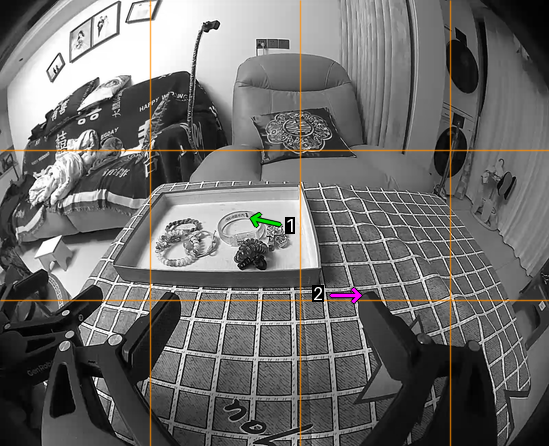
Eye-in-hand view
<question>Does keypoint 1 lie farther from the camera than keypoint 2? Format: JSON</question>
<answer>{"estimate": true}</answer>
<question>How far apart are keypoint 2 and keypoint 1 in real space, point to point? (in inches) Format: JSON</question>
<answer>{"estimate_in": 8.4}</answer>
